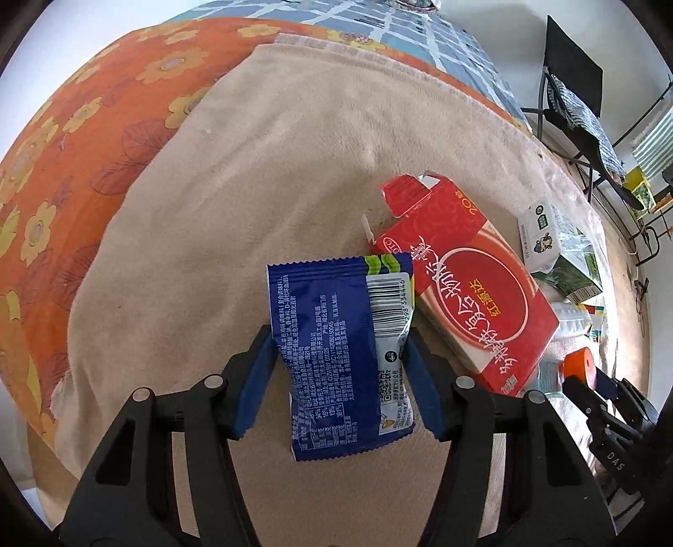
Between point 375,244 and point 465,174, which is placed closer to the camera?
point 375,244

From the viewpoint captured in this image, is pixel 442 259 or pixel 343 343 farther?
pixel 442 259

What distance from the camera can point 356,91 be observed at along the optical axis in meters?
0.206

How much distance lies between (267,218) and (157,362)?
10.2 centimetres

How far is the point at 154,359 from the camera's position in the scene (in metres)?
0.104

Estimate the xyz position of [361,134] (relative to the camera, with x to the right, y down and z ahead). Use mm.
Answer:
(19, -104, 185)

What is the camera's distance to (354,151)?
17.6 cm

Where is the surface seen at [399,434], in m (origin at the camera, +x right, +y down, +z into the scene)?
(0.031, 0.084, 0.107)

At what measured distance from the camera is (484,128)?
0.803ft

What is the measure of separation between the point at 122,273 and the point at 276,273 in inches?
3.96

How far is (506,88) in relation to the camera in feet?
1.593

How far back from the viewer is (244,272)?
0.428 ft

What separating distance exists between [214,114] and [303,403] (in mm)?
210

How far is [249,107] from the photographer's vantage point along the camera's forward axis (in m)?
0.173

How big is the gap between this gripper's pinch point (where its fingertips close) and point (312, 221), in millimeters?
65

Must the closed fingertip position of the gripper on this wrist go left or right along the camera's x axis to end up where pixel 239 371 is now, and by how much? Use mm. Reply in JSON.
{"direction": "left", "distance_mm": 34}

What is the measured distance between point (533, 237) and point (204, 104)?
304mm

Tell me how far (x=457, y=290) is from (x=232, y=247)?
0.404ft

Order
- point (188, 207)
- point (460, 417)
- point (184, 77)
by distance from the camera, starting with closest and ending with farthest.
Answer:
point (460, 417) < point (188, 207) < point (184, 77)

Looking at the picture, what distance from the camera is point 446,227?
136 mm

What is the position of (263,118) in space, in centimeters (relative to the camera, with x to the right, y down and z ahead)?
(-5.7, -11.4, 17.1)

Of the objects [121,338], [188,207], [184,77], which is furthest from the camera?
[184,77]

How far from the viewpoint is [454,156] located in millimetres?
205

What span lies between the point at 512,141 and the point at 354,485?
396mm

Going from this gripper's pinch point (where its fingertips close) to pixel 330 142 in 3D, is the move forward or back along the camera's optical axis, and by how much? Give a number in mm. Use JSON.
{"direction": "forward", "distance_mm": 44}

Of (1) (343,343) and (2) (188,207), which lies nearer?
(1) (343,343)

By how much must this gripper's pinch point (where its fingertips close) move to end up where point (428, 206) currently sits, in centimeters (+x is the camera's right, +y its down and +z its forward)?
(5.2, -6.8, 0.8)
